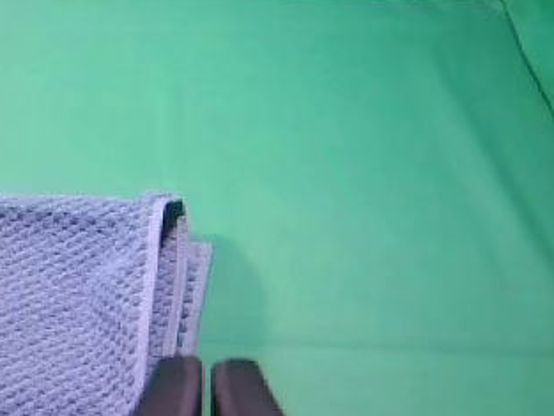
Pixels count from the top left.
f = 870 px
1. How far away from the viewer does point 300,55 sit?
699 millimetres
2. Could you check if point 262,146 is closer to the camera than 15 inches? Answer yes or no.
No
